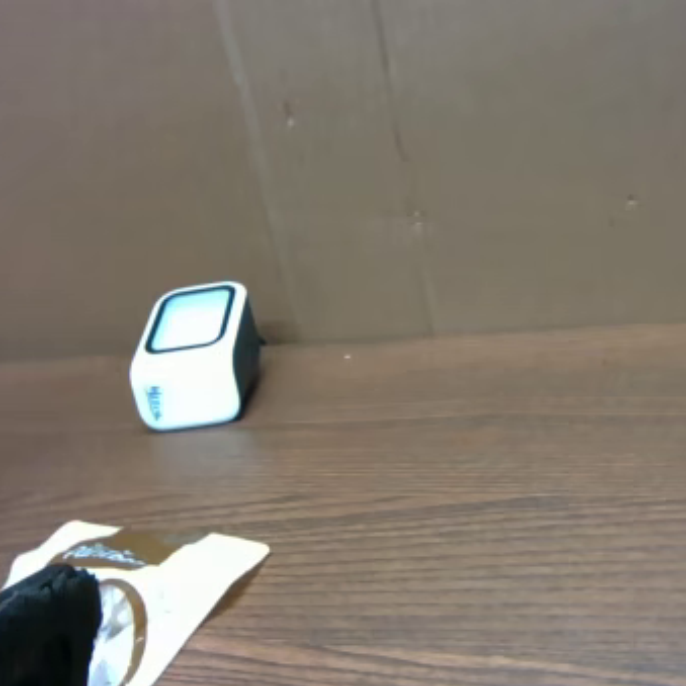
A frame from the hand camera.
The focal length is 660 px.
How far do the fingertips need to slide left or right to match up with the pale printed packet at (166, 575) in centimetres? 16.1 centimeters left, approximately.
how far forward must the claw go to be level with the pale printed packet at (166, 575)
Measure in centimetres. 23.0 centimeters along the approach axis.
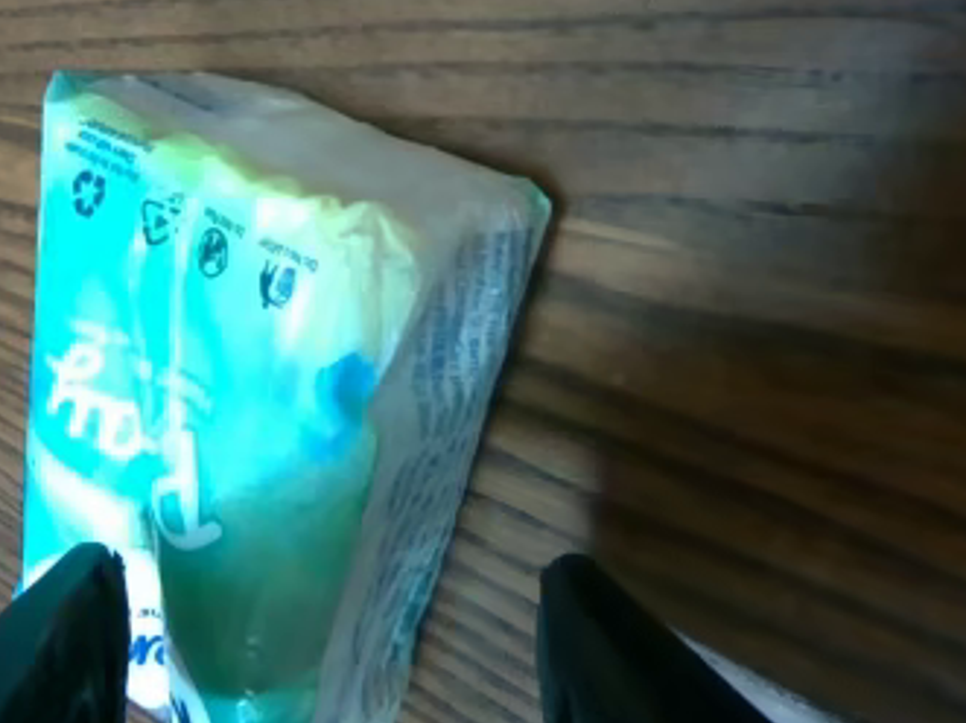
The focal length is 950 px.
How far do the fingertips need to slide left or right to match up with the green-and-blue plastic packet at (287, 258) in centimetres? 0.6 centimeters left, approximately.
